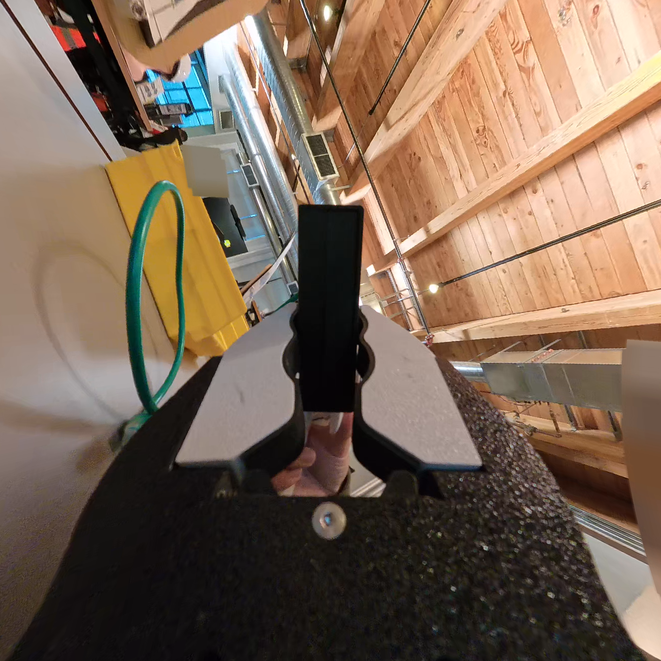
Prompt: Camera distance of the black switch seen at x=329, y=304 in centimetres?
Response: Approximately 10.8cm.

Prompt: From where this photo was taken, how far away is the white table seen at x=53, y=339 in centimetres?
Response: Approximately 13.2cm.

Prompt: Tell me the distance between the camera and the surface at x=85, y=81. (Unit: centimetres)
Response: Approximately 201.6cm.

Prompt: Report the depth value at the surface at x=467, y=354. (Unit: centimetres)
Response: Approximately 378.0cm.

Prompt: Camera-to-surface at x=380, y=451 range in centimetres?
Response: Approximately 6.9cm.

